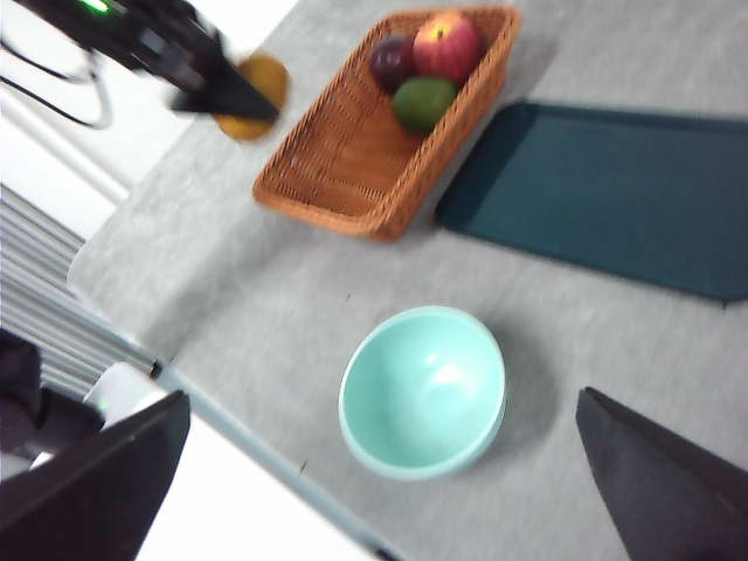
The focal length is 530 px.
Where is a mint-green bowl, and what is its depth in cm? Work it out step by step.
Location: (422, 400)
Edges: (422, 307), (422, 478)
Size in the image = 478 − 307 = 171 px
Actual size ≈ 11.9 cm
Distance = focal length × actual size ÷ size in the image = 530 × 11.9 ÷ 171 = 36.9 cm
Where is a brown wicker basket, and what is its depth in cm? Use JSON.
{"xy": [348, 174], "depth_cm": 58.6}
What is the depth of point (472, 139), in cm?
53.9
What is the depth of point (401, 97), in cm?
53.3
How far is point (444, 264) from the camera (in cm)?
47.3
